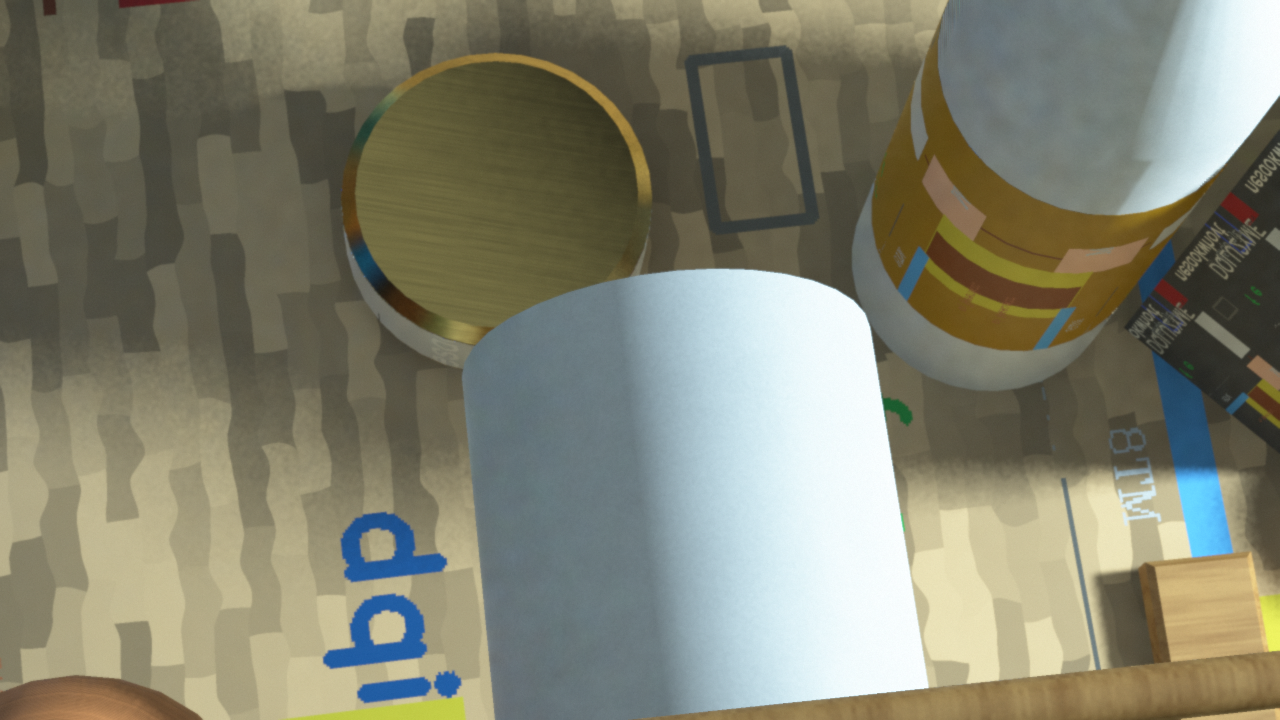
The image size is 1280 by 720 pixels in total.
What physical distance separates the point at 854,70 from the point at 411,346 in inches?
6.09

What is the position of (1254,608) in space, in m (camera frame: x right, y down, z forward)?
(0.168, 0.068, 0.742)

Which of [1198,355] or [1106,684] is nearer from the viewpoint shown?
[1106,684]

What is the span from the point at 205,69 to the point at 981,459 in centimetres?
24.8

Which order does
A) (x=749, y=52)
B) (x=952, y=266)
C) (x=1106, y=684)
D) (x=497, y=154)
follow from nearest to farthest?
(x=1106, y=684) → (x=952, y=266) → (x=497, y=154) → (x=749, y=52)

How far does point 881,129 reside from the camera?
0.789 m

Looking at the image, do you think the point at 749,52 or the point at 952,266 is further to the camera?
the point at 749,52

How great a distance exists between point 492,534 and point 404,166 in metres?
0.296

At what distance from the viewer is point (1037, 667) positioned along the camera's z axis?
74.7 cm

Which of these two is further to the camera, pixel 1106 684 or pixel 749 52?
pixel 749 52

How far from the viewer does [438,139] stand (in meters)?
0.742

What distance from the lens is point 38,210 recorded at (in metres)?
0.767

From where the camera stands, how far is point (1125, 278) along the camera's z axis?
0.686 metres

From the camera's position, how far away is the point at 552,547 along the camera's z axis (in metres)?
0.443

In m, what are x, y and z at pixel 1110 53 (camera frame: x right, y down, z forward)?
(0.099, -0.064, 0.569)

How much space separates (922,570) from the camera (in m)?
0.752

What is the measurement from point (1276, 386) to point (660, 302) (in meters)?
0.330

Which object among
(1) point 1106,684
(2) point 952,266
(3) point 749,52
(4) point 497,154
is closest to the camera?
(1) point 1106,684

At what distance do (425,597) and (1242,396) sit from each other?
0.233 metres

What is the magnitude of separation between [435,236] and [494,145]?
0.101 ft

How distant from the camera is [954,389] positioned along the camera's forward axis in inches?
30.22

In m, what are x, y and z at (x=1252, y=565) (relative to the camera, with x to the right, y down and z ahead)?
(0.169, 0.057, 0.747)

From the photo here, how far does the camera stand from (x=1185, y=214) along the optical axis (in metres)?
0.653
